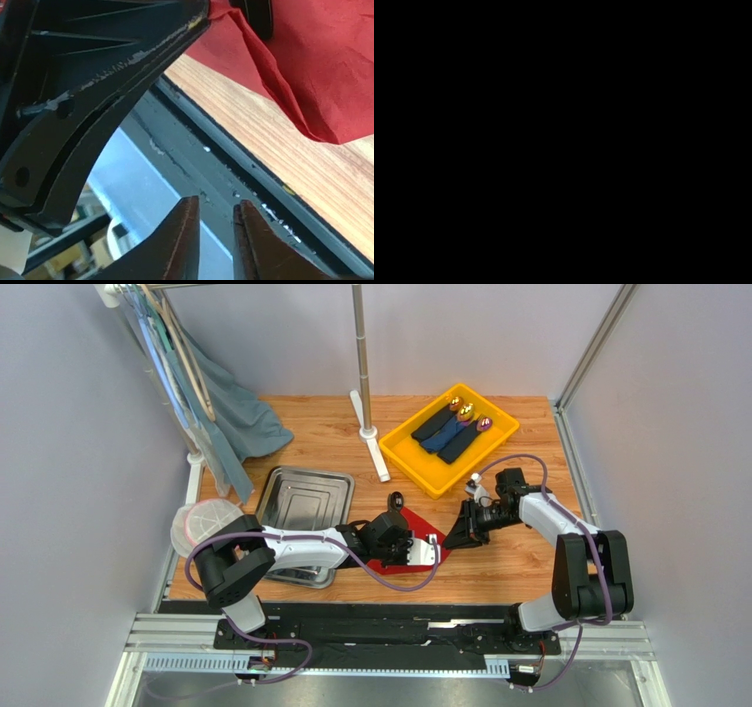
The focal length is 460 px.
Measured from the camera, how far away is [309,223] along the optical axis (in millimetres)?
293

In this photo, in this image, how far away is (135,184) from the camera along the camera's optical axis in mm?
654

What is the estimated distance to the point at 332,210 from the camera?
0.853 ft

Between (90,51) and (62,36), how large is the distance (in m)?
0.014

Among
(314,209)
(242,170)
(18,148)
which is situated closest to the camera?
(18,148)

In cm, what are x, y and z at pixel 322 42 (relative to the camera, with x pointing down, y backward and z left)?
(-4.2, -19.9, -6.0)

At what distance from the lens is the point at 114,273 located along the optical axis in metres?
0.085

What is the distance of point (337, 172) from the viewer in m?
0.239

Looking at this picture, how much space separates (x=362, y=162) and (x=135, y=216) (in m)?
0.594

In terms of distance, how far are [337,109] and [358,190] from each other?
0.048 meters

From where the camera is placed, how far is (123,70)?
0.668 feet

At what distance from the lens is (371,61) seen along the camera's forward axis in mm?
179

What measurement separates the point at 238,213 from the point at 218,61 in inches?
6.17

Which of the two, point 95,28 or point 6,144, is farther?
point 95,28

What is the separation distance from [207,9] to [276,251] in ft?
0.476

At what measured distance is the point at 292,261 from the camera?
8.8 centimetres

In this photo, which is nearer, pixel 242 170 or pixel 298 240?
pixel 298 240

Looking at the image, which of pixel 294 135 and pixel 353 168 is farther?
pixel 294 135

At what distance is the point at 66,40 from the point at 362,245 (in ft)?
0.619

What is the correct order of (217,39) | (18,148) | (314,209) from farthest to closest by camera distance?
(314,209) → (217,39) → (18,148)

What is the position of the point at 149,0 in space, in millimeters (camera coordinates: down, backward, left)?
(-65, -219, 17)

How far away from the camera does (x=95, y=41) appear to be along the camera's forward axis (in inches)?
8.42

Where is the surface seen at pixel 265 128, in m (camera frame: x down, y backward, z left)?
(-0.007, -0.281, -0.049)
